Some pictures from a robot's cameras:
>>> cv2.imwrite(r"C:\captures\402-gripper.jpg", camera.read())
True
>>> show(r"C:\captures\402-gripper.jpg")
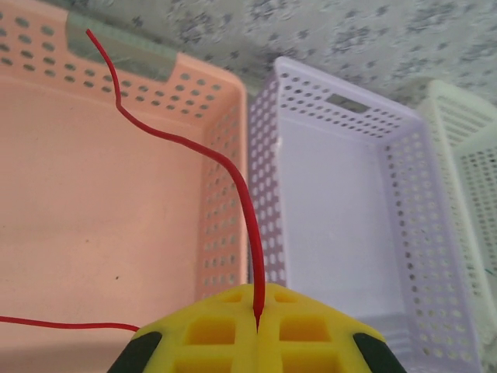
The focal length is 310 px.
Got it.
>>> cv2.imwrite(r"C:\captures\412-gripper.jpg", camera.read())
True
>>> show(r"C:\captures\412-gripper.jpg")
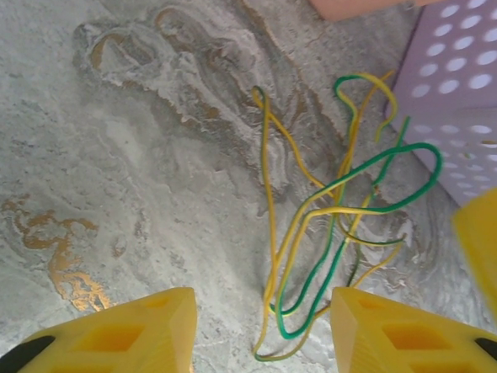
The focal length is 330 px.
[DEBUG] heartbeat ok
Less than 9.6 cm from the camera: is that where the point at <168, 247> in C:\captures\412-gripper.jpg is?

no

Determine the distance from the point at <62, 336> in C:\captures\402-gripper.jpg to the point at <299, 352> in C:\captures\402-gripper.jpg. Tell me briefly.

About 23.5 cm.

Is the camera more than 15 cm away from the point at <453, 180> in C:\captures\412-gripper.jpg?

yes

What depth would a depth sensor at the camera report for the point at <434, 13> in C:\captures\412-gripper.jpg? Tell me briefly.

Roughly 19.7 cm from the viewpoint.

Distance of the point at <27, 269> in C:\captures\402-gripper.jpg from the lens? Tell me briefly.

Roughly 22.4 cm.

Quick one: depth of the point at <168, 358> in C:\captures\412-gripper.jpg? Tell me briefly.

I'd say 7.1 cm.

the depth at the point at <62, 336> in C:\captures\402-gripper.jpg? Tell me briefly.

22.2 cm.

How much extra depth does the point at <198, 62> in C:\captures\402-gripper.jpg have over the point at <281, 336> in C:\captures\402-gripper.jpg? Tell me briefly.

Looks like 19.0 cm.

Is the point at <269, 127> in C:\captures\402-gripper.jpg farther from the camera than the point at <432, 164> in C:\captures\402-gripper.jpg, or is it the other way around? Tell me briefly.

The point at <432, 164> in C:\captures\402-gripper.jpg is more distant.

